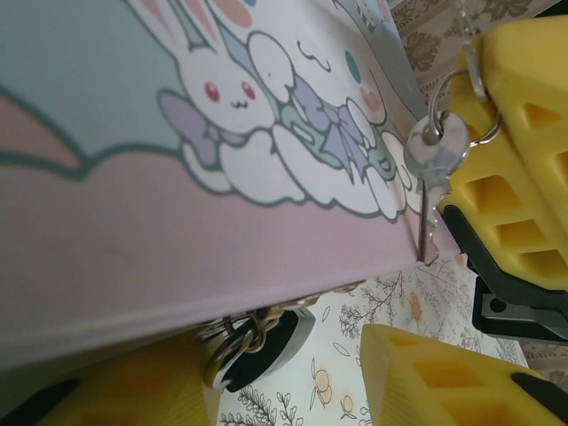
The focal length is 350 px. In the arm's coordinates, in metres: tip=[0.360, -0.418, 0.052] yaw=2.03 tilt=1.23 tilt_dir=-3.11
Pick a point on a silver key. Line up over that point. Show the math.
Silver key: pixel (432, 159)
Where the gripper would land: (217, 356)
Offset right in the image ≈ -0.016 m (measured parallel to the ground, though from here the point appears right of the landing spot)
Offset up in the image ≈ 0.025 m
Image right, in the arm's axes = (cos(yaw), sin(yaw)) = (cos(2.03), sin(2.03)) = (-0.443, 0.896)
Image up, in the arm's axes = (-sin(yaw), cos(yaw)) = (-0.896, -0.443)
Move = offset right * image right + offset up * image up = -0.016 * (-0.443, 0.896) + 0.025 * (-0.896, -0.443) = (-0.015, -0.025) m
Goal = tip + move = (0.360, -0.418) + (-0.015, -0.025) = (0.345, -0.443) m
Distance to move = sqrt((-0.015)^2 + (-0.025)^2) = 0.029 m
Lined up already (within 0.02 m)? 0.029 >= 0.02, so no
